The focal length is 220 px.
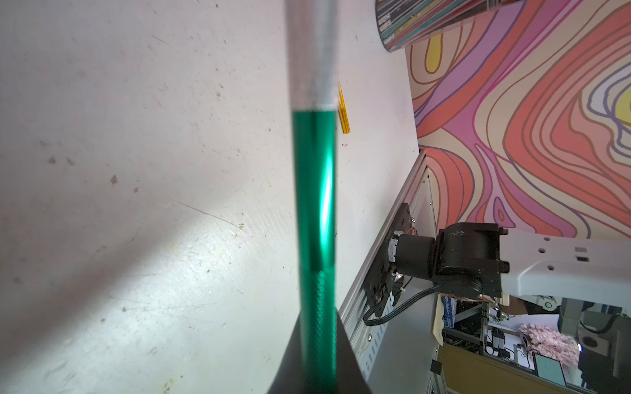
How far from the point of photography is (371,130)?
32.3cm

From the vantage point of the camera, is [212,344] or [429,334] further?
[429,334]

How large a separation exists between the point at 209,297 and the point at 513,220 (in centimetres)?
68.0

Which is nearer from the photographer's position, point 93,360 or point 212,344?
point 93,360

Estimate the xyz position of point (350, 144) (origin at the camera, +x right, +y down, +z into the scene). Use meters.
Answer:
(0.044, -0.062, 0.278)

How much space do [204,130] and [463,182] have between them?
0.611 m

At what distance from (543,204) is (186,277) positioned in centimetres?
68.4

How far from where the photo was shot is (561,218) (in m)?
0.486

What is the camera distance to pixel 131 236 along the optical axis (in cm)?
11.3

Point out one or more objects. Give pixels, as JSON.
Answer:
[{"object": "green handle", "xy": [314, 211]}]

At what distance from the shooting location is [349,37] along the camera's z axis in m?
0.273

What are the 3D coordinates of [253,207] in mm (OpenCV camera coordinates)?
(-47, 7, 170)

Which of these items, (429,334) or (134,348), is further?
(429,334)

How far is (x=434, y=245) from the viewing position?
1.090 ft

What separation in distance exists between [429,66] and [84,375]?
0.611 meters

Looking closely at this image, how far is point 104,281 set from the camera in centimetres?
10.6

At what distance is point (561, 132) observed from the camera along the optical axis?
41.2 cm

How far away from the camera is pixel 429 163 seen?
58.1 centimetres
